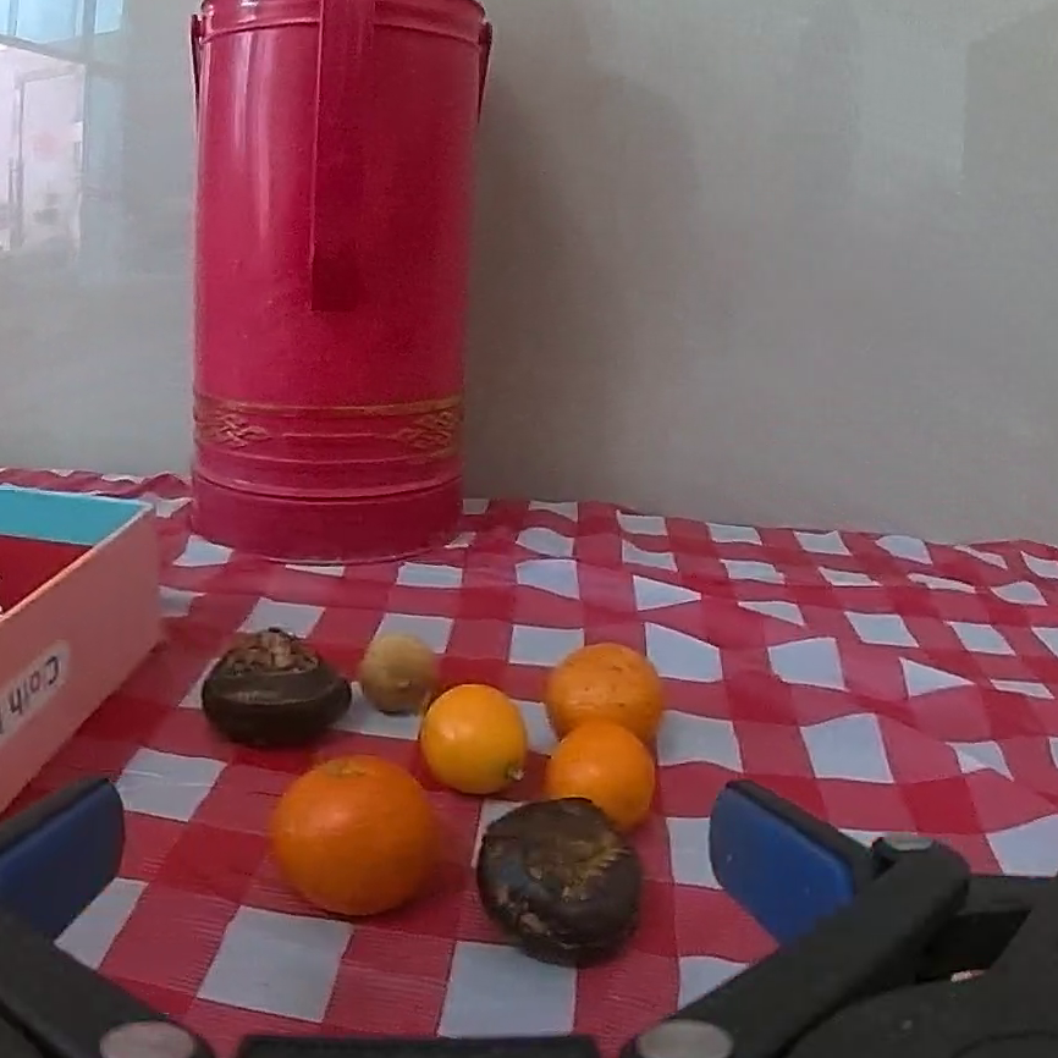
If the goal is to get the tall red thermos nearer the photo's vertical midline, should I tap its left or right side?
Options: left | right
left
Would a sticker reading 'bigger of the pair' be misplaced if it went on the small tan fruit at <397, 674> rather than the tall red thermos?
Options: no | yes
yes
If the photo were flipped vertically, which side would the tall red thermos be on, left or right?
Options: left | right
left
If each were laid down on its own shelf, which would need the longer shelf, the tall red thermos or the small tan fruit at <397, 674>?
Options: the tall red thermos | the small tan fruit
the tall red thermos
